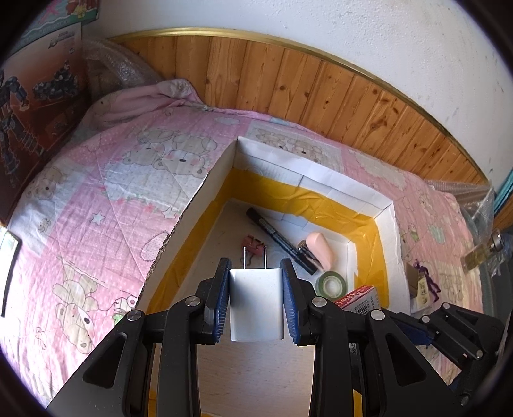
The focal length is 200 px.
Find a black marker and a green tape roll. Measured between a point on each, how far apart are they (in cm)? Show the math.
Black marker: at (252, 213), depth: about 29.8 cm
Green tape roll: at (332, 285), depth: about 25.7 cm
Offset in the image plane: about 15.7 cm
Depth offset = 29.8 - 25.7 = 4.1 cm
Distance = sqrt(offset in the image plane^2 + depth offset^2) = sqrt(15.7^2 + 4.1^2) = 16.2 cm
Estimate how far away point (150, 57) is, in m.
0.366
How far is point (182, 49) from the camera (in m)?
0.357
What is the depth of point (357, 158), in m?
0.494
